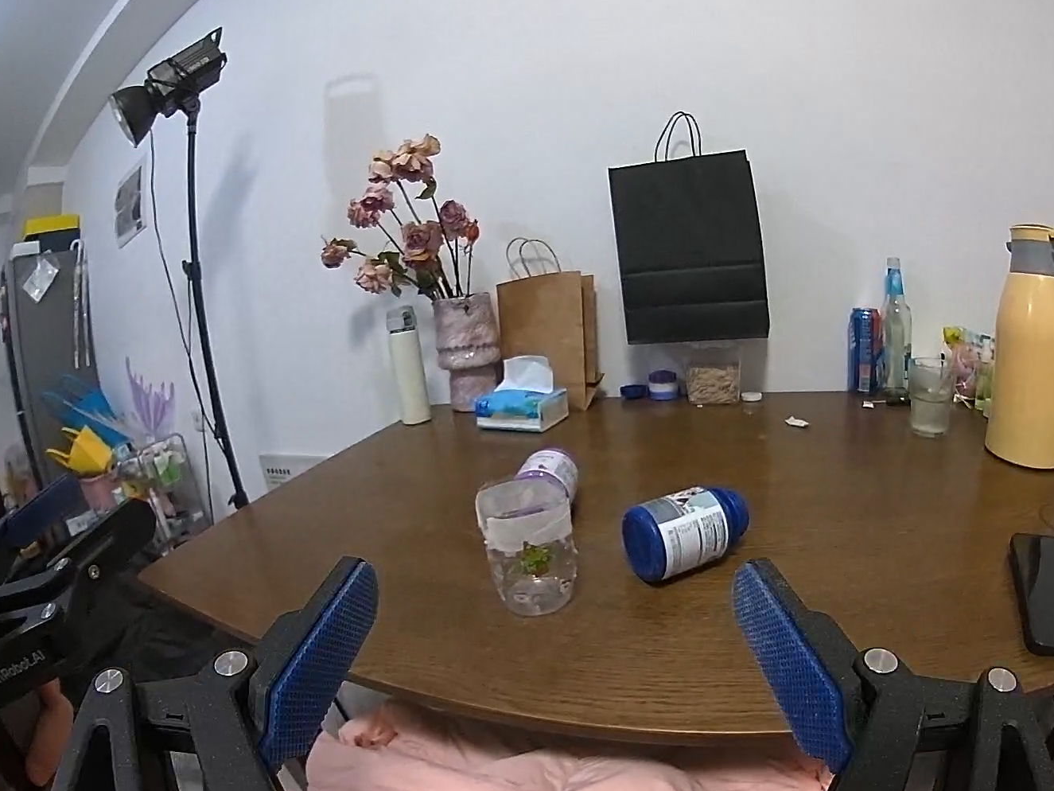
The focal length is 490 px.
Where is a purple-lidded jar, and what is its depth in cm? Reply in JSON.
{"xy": [552, 462], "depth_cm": 49.0}
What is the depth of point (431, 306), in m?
1.047
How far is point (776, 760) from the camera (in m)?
0.254
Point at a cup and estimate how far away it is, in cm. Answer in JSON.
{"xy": [931, 376], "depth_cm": 54.3}
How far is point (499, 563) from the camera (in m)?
0.332
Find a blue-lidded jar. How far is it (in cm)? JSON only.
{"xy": [671, 535], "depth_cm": 34.1}
